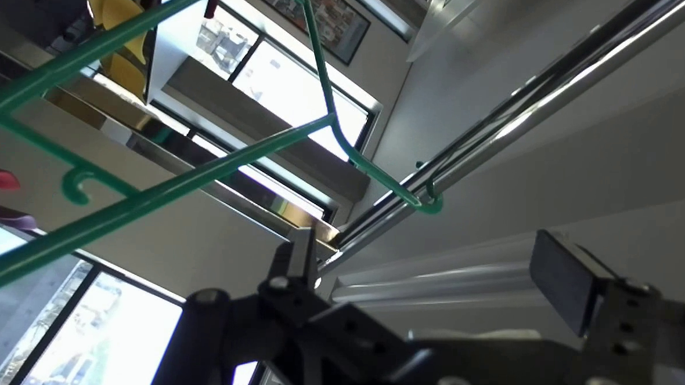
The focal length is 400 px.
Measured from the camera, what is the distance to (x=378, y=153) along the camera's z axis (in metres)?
4.428

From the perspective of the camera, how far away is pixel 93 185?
3.123 m

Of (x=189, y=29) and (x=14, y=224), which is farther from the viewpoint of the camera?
(x=189, y=29)

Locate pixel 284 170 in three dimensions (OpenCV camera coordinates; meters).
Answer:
(-0.582, -0.224, 3.977)

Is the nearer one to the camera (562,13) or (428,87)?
(562,13)

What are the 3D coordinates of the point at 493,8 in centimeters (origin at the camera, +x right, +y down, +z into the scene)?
(151.1, -184.1, 396.6)

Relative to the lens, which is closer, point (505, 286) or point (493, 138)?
point (493, 138)

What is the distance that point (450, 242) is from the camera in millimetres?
1665

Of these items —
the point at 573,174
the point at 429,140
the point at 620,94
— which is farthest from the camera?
the point at 429,140

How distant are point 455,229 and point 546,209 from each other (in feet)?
1.400

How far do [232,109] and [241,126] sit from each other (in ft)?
0.602

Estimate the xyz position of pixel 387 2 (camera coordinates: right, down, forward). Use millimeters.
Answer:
(591, -2490, 5204)

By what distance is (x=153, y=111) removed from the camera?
3742 millimetres

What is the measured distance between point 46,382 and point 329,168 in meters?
2.829

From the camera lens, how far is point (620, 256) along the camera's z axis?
1002 mm

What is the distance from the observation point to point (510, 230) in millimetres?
1400

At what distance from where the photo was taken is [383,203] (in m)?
0.337

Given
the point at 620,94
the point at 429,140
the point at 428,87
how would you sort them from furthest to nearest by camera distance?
the point at 428,87 > the point at 429,140 > the point at 620,94

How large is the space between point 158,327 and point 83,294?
62.0 cm

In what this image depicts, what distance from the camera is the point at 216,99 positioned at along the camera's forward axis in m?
3.719

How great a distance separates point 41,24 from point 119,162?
1.065 metres

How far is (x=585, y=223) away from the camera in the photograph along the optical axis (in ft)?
3.753

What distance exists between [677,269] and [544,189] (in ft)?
1.699
